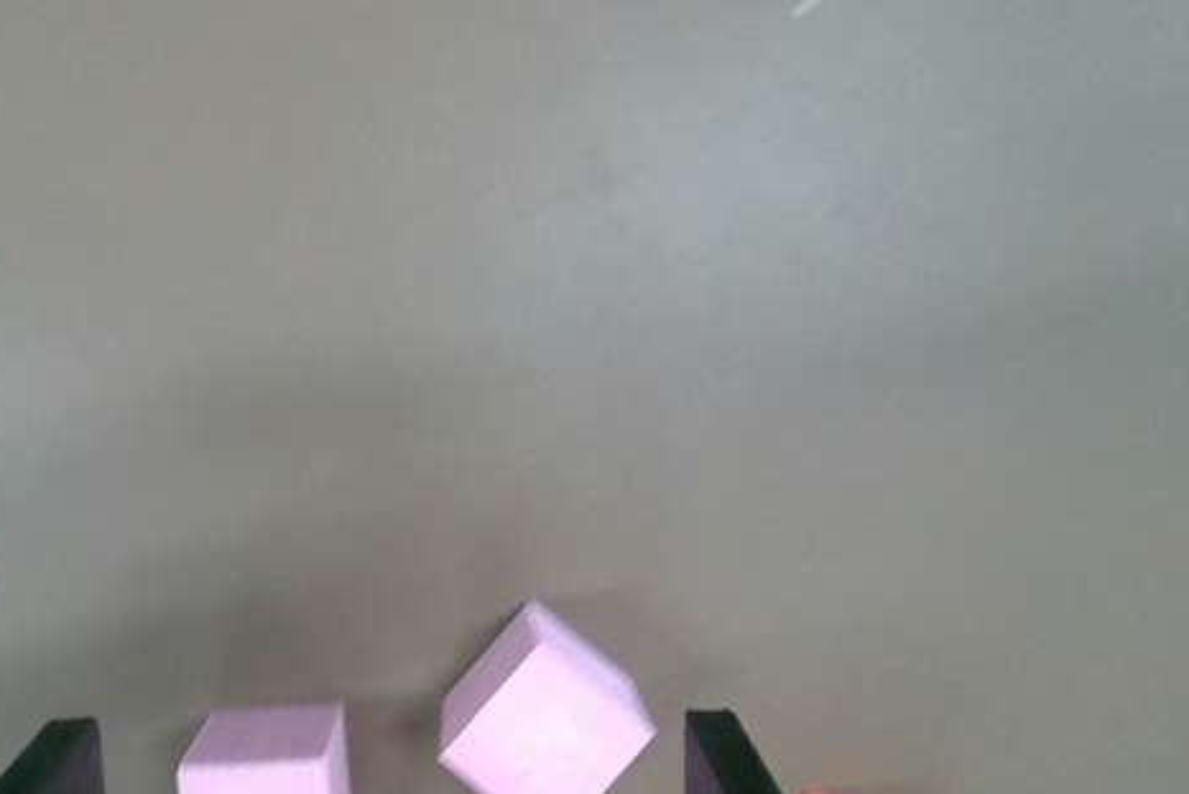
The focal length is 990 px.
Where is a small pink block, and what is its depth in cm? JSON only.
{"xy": [547, 718], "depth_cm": 39.1}
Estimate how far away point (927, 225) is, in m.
0.44
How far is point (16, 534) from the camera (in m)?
0.45
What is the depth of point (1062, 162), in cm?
43.3
